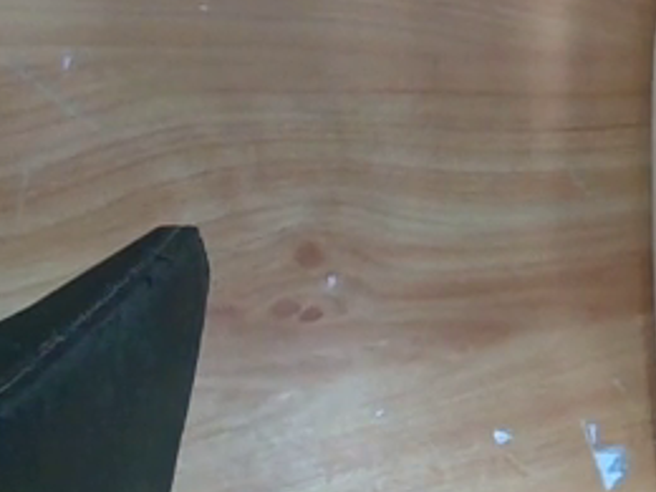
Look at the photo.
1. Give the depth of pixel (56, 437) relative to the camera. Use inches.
around 4.0 inches
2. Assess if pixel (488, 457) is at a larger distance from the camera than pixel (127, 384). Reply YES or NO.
YES
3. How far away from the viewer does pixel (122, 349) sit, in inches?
around 4.7 inches
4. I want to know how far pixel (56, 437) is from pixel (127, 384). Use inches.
around 0.8 inches
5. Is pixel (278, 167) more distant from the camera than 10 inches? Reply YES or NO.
NO
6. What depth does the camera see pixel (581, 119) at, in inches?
around 8.8 inches
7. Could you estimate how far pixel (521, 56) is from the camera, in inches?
around 8.5 inches
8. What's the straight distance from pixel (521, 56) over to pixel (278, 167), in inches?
around 2.2 inches
